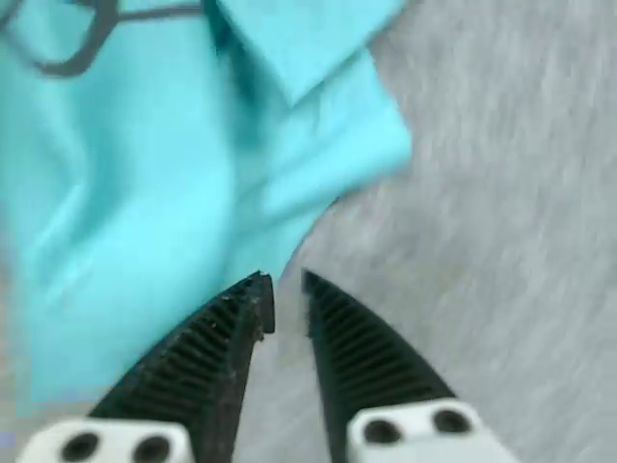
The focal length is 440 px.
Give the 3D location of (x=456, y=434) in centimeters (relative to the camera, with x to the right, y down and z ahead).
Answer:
(2.6, 3.6, 7.5)

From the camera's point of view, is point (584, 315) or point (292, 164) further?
point (584, 315)

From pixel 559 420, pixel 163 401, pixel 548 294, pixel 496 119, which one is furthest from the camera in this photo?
pixel 559 420

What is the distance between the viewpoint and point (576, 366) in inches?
10.03

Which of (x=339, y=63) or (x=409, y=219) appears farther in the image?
(x=409, y=219)

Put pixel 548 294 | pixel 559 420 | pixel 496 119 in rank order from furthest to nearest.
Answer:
pixel 559 420, pixel 548 294, pixel 496 119

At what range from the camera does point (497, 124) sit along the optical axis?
0.19 metres

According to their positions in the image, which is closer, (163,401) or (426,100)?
(163,401)

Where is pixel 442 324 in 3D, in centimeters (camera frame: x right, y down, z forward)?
(6.9, 4.9, 21.6)

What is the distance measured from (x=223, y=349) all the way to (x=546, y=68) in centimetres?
17.4

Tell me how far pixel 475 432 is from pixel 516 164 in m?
0.15

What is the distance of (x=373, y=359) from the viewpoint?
95mm

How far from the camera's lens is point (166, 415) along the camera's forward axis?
0.08 m

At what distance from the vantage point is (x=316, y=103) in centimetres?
16.0

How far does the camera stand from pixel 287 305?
191 mm

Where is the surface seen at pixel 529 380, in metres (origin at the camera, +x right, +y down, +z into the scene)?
(0.128, 0.088, 0.248)

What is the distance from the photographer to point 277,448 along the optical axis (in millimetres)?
215

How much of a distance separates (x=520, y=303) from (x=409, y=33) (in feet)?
0.47

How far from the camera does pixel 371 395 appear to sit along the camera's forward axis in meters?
0.09

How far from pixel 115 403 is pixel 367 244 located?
12.9 cm

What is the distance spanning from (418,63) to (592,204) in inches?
4.63

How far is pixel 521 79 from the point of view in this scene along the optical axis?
0.18m

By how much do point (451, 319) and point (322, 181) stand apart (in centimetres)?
10.4
